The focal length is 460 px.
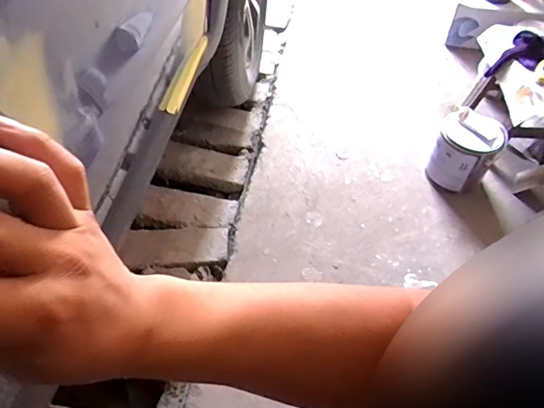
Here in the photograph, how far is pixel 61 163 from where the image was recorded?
22.9 cm

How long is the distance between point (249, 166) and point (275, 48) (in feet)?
2.006

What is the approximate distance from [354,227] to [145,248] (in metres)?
0.502

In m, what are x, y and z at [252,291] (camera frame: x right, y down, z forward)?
(-0.012, 0.057, 0.297)

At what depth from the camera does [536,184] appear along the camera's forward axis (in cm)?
117.3

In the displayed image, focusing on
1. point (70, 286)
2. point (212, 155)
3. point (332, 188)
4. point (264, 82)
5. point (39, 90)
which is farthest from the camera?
point (264, 82)

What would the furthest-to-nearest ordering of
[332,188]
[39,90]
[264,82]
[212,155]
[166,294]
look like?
[264,82], [212,155], [332,188], [39,90], [166,294]

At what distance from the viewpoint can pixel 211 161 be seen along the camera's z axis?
1293 millimetres

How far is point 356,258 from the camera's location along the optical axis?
1.054m

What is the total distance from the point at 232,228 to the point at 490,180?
72.6 cm

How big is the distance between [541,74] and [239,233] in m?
0.866

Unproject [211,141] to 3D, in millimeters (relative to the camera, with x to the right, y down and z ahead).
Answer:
(-182, -192, 1400)

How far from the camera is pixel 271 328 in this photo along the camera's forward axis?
292 mm

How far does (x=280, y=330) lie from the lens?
29.6 centimetres

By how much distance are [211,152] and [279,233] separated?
421 millimetres

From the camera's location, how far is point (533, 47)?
116.4 centimetres

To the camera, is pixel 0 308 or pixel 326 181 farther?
pixel 326 181

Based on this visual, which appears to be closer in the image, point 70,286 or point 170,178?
point 70,286

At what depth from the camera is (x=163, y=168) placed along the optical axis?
1283 mm

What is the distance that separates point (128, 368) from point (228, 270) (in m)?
0.767

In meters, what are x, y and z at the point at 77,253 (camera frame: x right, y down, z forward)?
(-0.087, 0.022, 0.211)

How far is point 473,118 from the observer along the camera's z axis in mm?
1131

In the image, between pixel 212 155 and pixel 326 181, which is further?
pixel 212 155
